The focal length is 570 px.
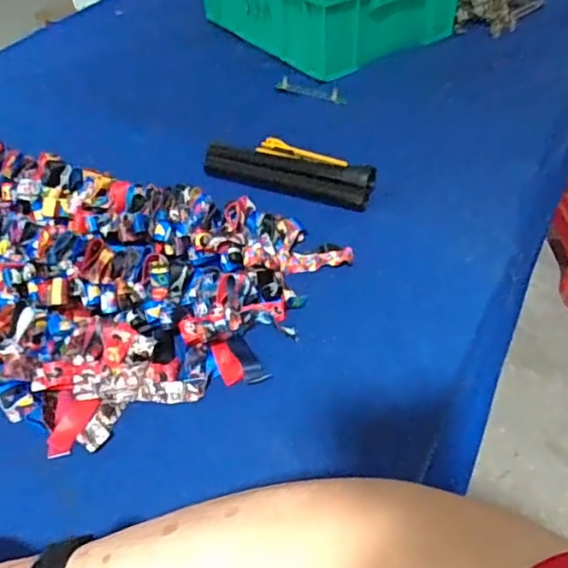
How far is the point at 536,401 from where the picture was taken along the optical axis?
134.4 cm

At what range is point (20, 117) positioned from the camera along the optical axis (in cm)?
104.3

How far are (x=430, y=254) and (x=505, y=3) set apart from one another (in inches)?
27.50

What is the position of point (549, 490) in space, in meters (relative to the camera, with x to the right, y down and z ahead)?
(0.542, 0.421, 1.169)

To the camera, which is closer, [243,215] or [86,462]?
[86,462]

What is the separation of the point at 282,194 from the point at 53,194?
0.907ft

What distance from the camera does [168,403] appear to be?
0.51m

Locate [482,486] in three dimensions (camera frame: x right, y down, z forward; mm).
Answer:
(420, 427, 1209)

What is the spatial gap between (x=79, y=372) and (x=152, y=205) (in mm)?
241

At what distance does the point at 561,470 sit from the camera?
1.23 metres

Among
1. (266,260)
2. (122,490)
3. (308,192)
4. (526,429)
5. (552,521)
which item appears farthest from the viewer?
(526,429)

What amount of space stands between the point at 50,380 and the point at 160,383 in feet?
0.31

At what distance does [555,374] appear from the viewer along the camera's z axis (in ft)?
4.52

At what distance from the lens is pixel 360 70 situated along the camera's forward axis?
0.95m

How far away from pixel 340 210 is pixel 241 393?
0.948 feet

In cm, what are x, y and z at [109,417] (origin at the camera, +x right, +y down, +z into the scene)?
(-15.5, 11.8, 50.7)

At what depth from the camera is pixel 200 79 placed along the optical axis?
3.379 feet

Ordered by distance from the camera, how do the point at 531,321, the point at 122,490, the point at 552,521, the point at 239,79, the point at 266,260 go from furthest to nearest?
the point at 531,321, the point at 552,521, the point at 239,79, the point at 266,260, the point at 122,490

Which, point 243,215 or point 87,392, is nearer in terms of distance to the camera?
point 87,392

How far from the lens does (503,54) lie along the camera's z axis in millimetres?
975

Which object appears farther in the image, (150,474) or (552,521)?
(552,521)

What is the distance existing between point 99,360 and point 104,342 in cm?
1.7

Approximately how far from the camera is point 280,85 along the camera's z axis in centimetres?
92.0
